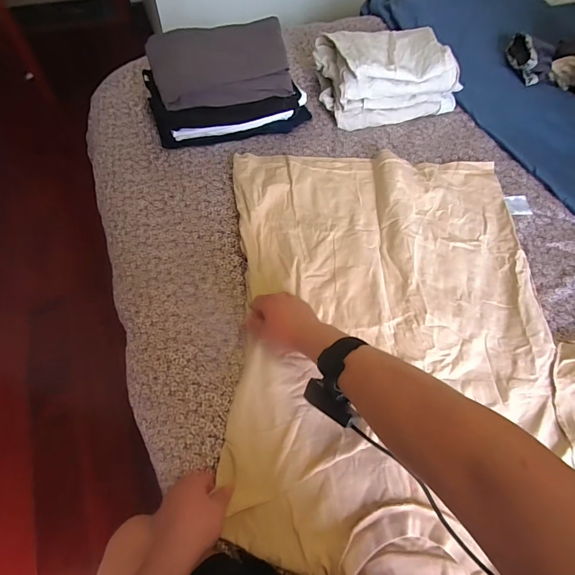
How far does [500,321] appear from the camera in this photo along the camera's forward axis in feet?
1.85

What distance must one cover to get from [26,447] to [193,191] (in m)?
0.82

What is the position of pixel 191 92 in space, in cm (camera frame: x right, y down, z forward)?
(-17.4, -35.3, 64.8)

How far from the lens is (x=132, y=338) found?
56.2 cm

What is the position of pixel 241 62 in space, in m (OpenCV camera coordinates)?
(-0.088, -0.425, 0.677)

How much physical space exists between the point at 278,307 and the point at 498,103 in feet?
2.40

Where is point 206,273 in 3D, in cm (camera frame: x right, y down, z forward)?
(-13.2, -2.3, 58.4)

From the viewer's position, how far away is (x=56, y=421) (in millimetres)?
973

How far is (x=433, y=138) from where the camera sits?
2.520 ft

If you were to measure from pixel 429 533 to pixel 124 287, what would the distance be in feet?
1.83

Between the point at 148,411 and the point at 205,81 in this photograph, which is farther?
the point at 205,81

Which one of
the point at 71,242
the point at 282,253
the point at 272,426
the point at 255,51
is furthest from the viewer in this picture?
the point at 71,242

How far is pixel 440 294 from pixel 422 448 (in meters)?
0.34

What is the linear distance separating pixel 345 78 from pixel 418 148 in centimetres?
20.5

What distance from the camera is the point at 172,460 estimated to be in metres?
0.48

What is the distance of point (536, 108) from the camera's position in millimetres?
796

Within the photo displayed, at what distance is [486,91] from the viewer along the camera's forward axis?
0.81 metres

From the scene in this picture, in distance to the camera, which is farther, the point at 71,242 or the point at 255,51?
the point at 71,242

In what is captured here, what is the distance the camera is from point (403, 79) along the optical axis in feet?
2.33

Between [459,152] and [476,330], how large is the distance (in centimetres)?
40.5

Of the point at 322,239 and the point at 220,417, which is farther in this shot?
the point at 322,239

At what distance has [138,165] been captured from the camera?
2.259 feet

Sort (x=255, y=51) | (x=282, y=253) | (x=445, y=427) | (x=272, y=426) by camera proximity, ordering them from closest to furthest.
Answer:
(x=445, y=427) → (x=272, y=426) → (x=282, y=253) → (x=255, y=51)
